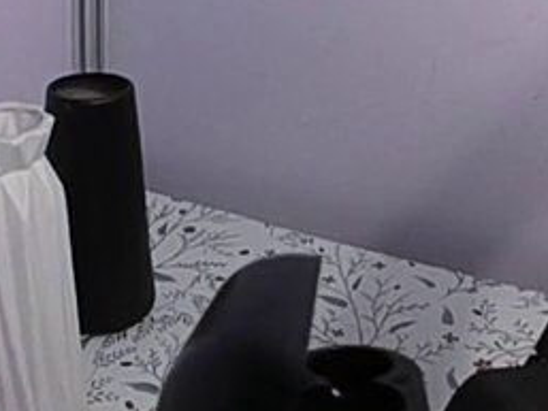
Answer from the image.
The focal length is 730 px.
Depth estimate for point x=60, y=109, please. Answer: About 53.6 cm
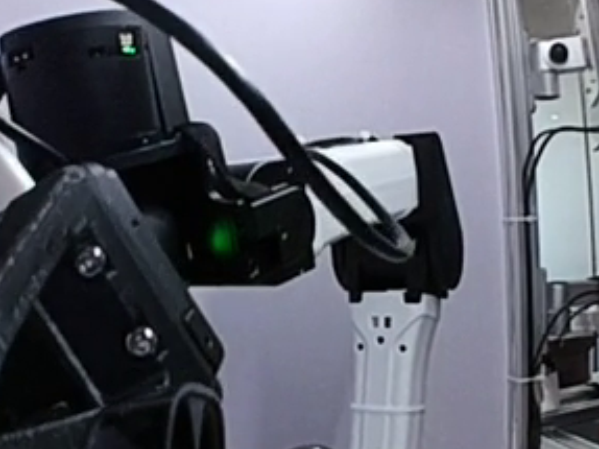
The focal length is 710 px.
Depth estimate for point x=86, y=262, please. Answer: About 14.4 cm
